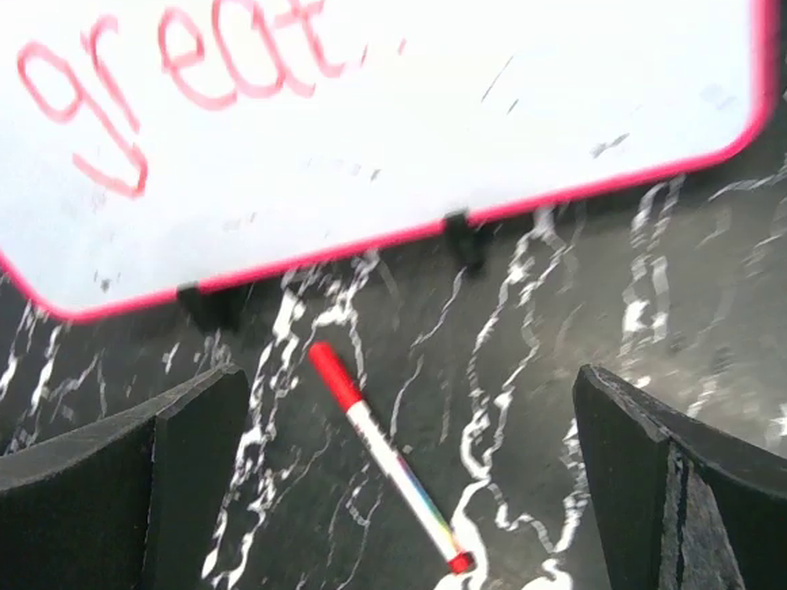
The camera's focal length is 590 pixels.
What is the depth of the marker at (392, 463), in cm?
31.1
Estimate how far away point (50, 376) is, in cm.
39.4
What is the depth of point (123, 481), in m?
0.09
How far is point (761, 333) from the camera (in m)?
0.28
